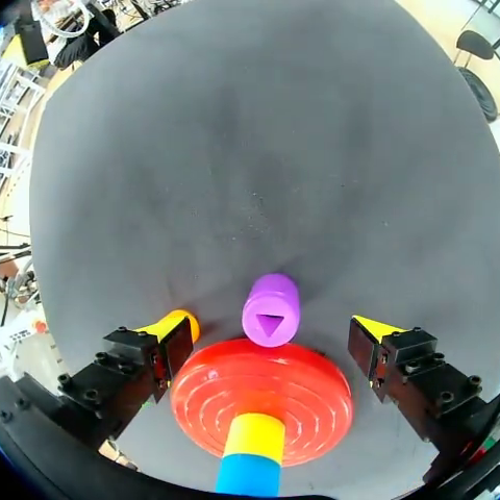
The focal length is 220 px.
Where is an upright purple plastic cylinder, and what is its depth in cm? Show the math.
Pixel: (271, 308)
Opposite edges: (243, 310), (299, 310)
Span in pixels = 299 - 243 = 56 px
Physical span ~ 2.9 cm
Depth = focal length * physical span / span in pixels = 220 * 2.9 / 56 = 11.4 cm
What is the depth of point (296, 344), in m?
0.159
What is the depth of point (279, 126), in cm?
15.7
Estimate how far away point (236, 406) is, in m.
0.137
